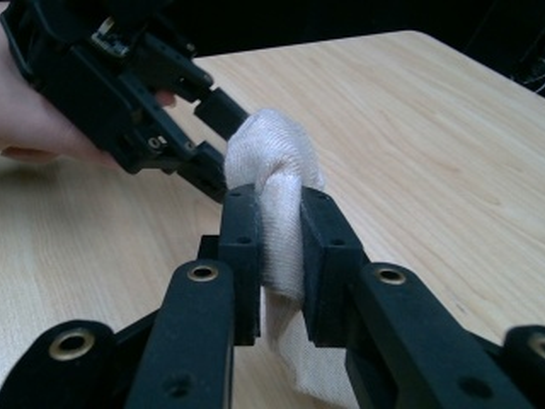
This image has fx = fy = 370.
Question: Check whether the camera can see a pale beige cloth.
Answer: yes

